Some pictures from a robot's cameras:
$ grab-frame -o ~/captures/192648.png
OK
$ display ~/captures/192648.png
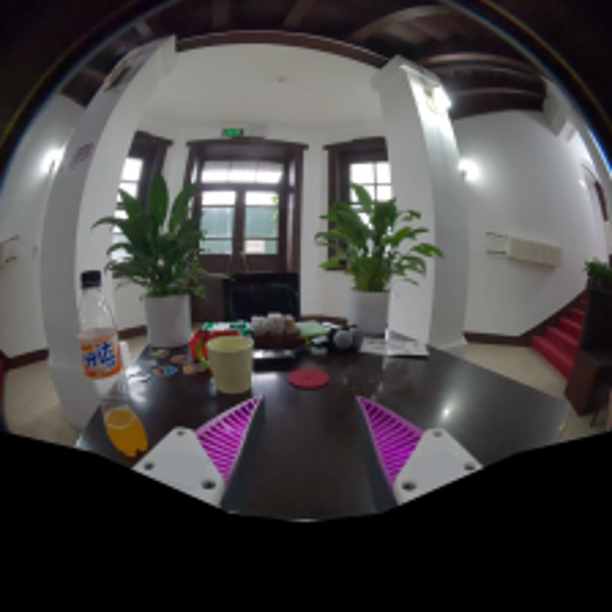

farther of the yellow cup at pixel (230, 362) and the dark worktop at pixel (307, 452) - the yellow cup
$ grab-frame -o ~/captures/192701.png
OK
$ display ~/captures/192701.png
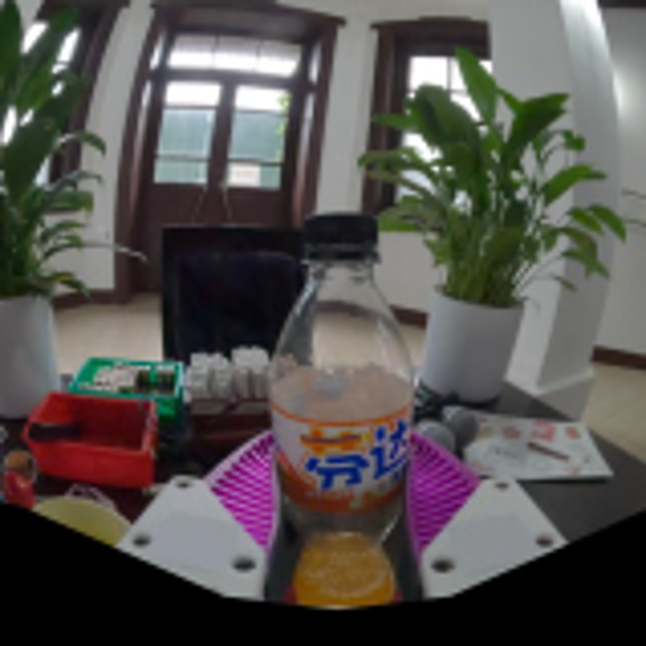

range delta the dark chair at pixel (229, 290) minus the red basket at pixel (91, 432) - 1.7 feet
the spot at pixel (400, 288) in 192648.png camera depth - 5.2 feet
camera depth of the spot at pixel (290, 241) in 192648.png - 11.6 feet
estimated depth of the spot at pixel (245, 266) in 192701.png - 2.8 feet
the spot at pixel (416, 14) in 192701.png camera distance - 7.9 feet
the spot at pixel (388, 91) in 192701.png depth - 9.2 feet
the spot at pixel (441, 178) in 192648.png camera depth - 4.1 feet
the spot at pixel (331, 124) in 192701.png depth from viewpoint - 9.6 feet
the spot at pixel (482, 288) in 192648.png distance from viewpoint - 8.8 feet
